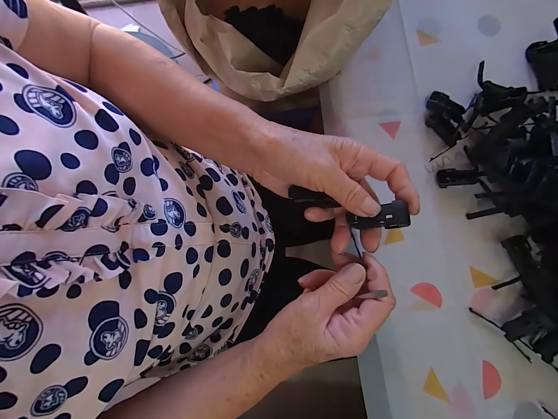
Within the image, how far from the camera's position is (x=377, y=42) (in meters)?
0.35

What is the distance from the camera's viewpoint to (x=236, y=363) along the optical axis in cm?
24.5

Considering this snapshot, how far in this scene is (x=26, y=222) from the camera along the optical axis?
153 mm

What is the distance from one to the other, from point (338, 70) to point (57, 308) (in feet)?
1.21

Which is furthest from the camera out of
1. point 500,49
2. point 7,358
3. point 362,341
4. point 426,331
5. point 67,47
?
point 500,49

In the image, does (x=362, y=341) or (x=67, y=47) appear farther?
(x=67, y=47)

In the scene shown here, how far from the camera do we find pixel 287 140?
21.1 centimetres

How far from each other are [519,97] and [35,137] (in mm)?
445

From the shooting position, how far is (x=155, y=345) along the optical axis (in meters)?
0.25

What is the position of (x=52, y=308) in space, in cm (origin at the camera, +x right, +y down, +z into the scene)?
(-14.4, 6.3, 16.9)

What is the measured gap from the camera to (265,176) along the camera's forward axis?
0.24 m

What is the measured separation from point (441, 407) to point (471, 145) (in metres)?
0.31

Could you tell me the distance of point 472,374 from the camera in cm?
29.9

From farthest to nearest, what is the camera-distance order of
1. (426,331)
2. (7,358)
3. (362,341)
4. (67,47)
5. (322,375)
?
(322,375), (426,331), (67,47), (362,341), (7,358)

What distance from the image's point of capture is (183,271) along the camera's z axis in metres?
0.25

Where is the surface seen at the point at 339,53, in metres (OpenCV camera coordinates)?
(0.071, -0.185, 0.316)

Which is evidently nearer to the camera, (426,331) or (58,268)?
(58,268)

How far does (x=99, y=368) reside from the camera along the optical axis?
0.644 ft

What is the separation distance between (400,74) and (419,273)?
25.5 centimetres

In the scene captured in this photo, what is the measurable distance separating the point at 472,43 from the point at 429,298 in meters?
0.34

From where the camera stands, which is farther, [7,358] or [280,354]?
[280,354]

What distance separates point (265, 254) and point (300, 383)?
0.64 m

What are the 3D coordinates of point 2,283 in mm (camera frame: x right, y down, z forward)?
(-139, 37, 134)
